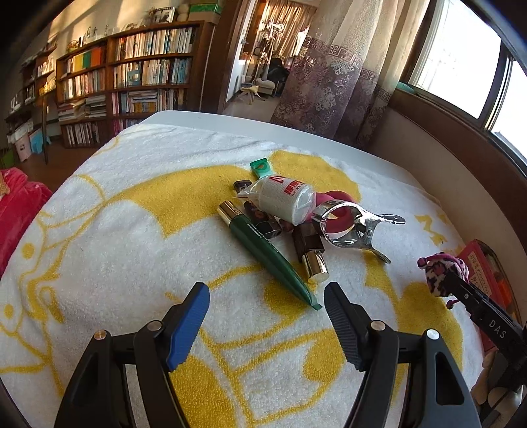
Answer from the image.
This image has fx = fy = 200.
> If a text caption were centered exactly between the green tube and the metal clamp, on which side of the caption would the green tube be: right or left?
1. right
2. left
2
> Filling the blank in 'the green tube is to the ___ of the metal clamp', which word makes it false, right or left?
1. right
2. left
1
